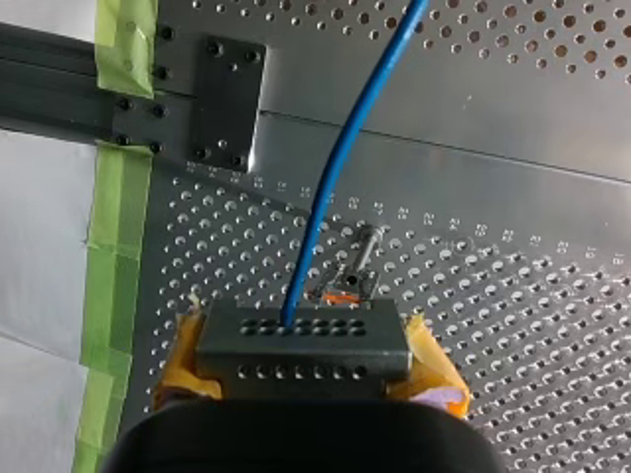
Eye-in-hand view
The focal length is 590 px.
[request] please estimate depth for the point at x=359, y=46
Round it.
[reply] 45 centimeters.
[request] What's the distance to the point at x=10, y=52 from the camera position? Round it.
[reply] 51 centimeters.
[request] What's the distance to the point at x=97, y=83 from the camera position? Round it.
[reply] 50 centimeters.
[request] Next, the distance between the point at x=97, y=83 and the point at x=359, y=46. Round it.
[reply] 22 centimeters.
